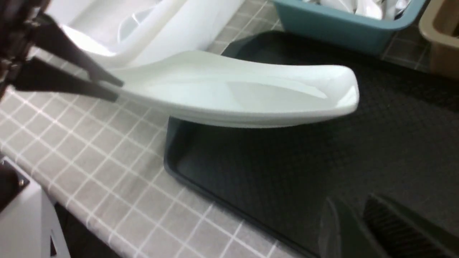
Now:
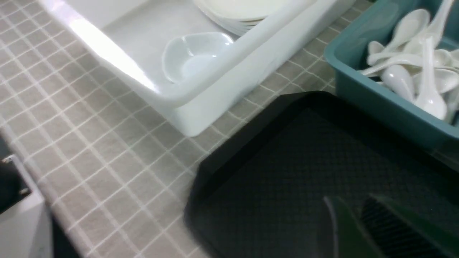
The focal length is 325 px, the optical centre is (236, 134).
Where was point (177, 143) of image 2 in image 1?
[148, 109]
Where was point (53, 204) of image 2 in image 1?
[49, 187]
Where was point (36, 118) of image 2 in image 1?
[19, 121]
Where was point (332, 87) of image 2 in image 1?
[280, 25]
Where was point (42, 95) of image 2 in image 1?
[20, 101]
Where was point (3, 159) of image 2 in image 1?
[0, 162]
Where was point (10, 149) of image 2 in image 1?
[2, 153]
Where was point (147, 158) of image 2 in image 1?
[124, 128]
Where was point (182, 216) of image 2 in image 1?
[164, 167]
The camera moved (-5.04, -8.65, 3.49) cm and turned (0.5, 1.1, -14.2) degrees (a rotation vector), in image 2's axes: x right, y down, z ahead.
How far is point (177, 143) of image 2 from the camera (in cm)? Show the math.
Same point in image 1: (148, 109)
Lens distortion: small
Corrected for the turn = (148, 109) rotated by (-0.5, -1.1, 14.2) degrees = (150, 90)
Shift in y = 90 - 143 = -53 px
Pixels from centre = 90 - 134 = -44 px
Depth = (focal length * move down - pixels from centre * move ahead) / shift = (325 * (-8.65) - (-44) * 3.49) / (-53) = (-2811.25 - (-153.56)) / (-53) = -2657.69 / (-53) = 50.1 cm
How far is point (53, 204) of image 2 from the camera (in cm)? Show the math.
Same point in image 1: (49, 187)
Lens distortion: small
Corrected for the turn = (49, 187) rotated by (-0.5, -1.1, 14.2) degrees = (33, 142)
Shift in y = 142 - 204 = -62 px
Pixels from centre = 142 - 134 = 8 px
Depth = (focal length * move down - pixels from centre * move ahead) / shift = (325 * (-8.65) - 8 * 3.49) / (-62) = (-2811.25 - 27.92) / (-62) = -2839.17 / (-62) = 45.8 cm
